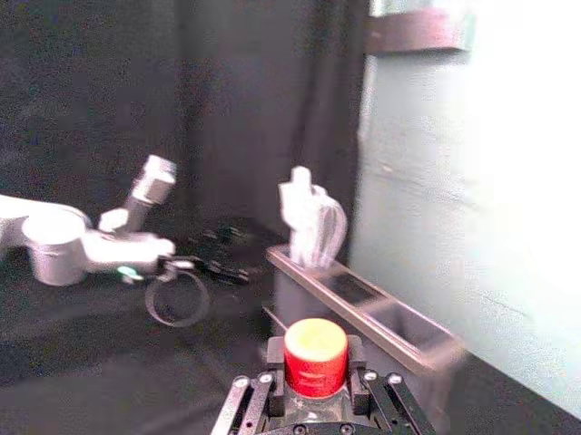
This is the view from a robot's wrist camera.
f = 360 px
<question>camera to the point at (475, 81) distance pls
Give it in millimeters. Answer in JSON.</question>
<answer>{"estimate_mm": 766}</answer>
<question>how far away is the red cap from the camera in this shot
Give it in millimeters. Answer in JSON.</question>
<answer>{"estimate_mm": 150}</answer>
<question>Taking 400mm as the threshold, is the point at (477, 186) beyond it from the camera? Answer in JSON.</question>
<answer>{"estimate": true}</answer>
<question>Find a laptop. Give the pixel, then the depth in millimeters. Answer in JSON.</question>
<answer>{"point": null, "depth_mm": null}</answer>
